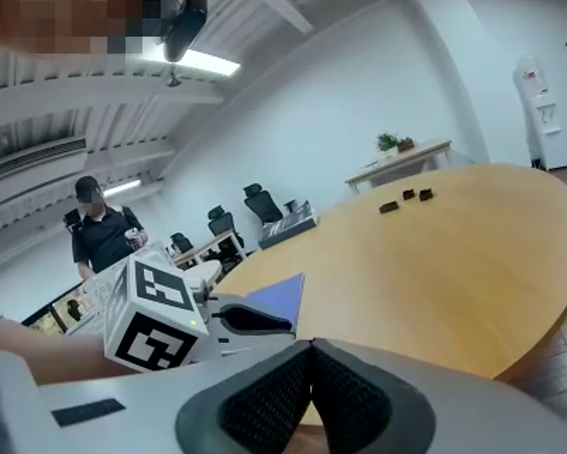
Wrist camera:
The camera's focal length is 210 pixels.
the surface at (303, 110) z-depth: 282 cm.
camera range to the surface at (402, 279): 27 cm.
3D distance between the surface at (319, 206) and the surface at (175, 295): 322 cm.
farther from viewpoint the surface at (319, 206) vs the surface at (175, 295): The surface at (319, 206).
measured depth of the surface at (313, 167): 309 cm.
closer: the surface at (481, 65) or the surface at (191, 191): The surface at (481, 65).
distance the surface at (313, 167) to the surface at (191, 191): 286 cm.
